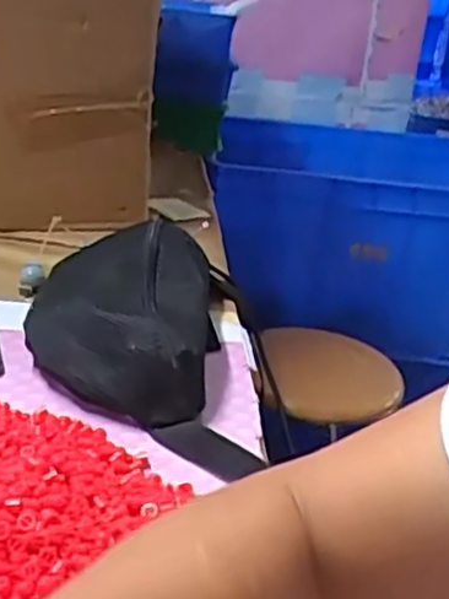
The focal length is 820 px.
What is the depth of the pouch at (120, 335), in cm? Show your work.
Endpoints: (148, 219), (148, 428)
True size: about 16.7 cm
Size in the image = 428 - 219 = 209 px
Depth = focal length * true size / size in the image = 820 * 16.7 / 209 = 65.5 cm
